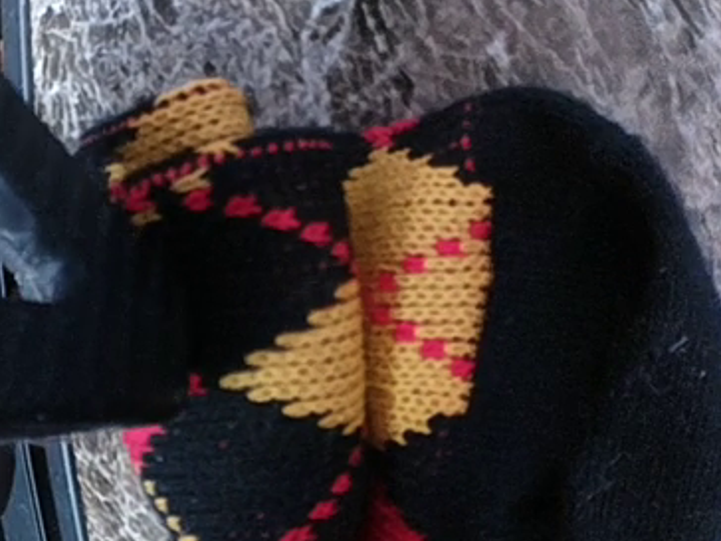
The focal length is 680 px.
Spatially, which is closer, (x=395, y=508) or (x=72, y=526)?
(x=395, y=508)

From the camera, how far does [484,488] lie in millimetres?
69

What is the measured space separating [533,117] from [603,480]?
37 millimetres

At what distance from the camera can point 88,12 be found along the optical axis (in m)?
0.111

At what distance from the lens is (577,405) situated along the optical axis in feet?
0.219

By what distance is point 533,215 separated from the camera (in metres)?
0.067

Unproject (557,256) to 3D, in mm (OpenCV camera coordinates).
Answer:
(20, -2, 67)

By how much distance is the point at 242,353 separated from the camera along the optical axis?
0.205 ft

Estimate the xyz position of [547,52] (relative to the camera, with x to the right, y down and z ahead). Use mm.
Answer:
(22, -25, 75)

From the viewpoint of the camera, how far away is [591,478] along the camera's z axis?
66 millimetres

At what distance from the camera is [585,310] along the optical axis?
66mm

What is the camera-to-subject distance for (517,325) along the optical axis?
0.220ft

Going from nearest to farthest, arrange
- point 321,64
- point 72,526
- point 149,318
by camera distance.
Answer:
point 149,318
point 321,64
point 72,526

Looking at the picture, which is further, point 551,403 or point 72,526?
point 72,526

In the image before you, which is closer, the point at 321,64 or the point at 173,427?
the point at 173,427

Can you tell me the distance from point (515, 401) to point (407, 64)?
0.142ft

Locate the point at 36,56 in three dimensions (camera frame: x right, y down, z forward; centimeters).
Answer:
(-6.3, -4.4, 12.0)

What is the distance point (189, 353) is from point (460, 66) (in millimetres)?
47

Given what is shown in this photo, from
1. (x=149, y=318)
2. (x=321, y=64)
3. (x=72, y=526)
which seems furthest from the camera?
(x=72, y=526)

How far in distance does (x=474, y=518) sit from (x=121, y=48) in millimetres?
92

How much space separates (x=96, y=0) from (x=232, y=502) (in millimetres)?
93

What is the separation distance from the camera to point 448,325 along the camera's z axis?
6.8 cm

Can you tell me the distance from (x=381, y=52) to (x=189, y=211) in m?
0.037
